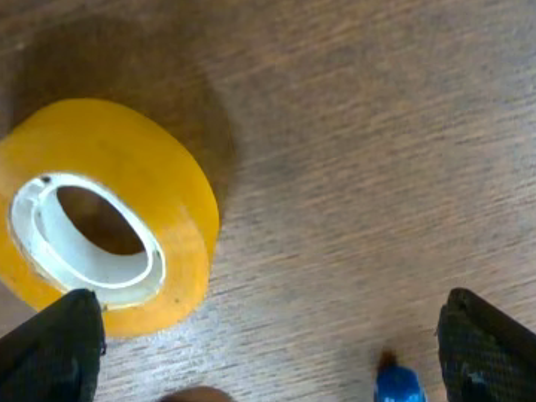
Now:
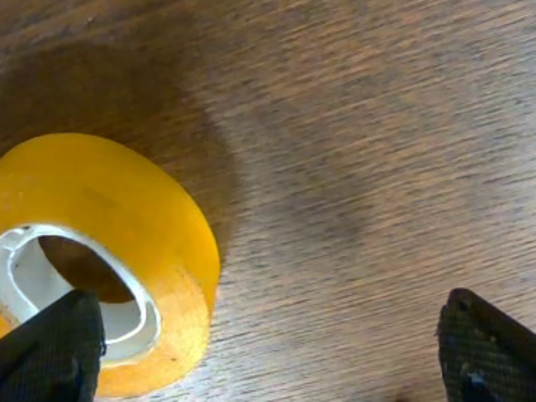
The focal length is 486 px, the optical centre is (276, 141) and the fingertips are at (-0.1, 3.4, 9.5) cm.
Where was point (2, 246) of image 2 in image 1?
[26, 197]
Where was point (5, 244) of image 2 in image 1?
[28, 196]
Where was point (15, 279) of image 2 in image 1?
[38, 226]
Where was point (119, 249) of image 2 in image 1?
[131, 201]
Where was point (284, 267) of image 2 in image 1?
[278, 223]
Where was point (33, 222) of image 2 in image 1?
[54, 173]
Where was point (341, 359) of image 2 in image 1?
[331, 312]
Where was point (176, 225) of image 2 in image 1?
[180, 180]
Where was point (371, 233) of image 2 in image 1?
[355, 190]
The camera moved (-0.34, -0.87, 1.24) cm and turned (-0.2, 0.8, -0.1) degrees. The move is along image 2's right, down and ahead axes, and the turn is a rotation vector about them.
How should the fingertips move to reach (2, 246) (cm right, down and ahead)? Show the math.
In image 1: (26, 197)
Lens distortion: small
With the camera's turn undone = (26, 197) rotated by (0.2, -0.8, 0.1) degrees = (17, 195)
Shift in y = 195 − 246 = -51 px
Pixels from centre = 195 − 141 = 54 px
Depth = (focal length × move down − pixels from centre × move ahead) ÷ shift = (486 × (-0.87) − 54 × 1.24) ÷ (-51) = (-422.82 − 66.96) ÷ (-51) = -489.78 ÷ (-51) = 9.6 cm
Right of the camera = (x − centre x) × depth ÷ focal length = (2 − 276) × 9.6 ÷ 486 = -5.4 cm
Down from the camera = (y − centre y) × depth ÷ focal length = (246 − 141) × 9.6 ÷ 486 = 2.1 cm
Offset = (right, down, depth) − fingertips = (-5.4, 2.1, 9.6) − (-0.1, 3.4, 9.5) = (-5.3, -1.3, 0.1) cm
Between the fingers? no
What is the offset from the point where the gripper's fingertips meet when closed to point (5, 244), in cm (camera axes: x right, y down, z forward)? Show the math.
In image 1: (28, 196)
Lens distortion: small
With the camera's turn undone = (28, 196) rotated by (0.2, -0.8, 0.1) degrees = (19, 194)
Shift in y = 194 − 244 = -50 px
Pixels from centre = 194 − 141 = 53 px
Depth = (focal length × move down − pixels from centre × move ahead) ÷ shift = (486 × (-0.87) − 53 × 1.24) ÷ (-50) = (-422.82 − 65.72) ÷ (-50) = -488.54 ÷ (-50) = 9.8 cm
Right of the camera = (x − centre x) × depth ÷ focal length = (5 − 276) × 9.8 ÷ 486 = -5.5 cm
Down from the camera = (y − centre y) × depth ÷ focal length = (244 − 141) × 9.8 ÷ 486 = 2.1 cm
Offset = (right, down, depth) − fingertips = (-5.5, 2.1, 9.8) − (-0.1, 3.4, 9.5) = (-5.4, -1.3, 0.3) cm
Between the fingers? no
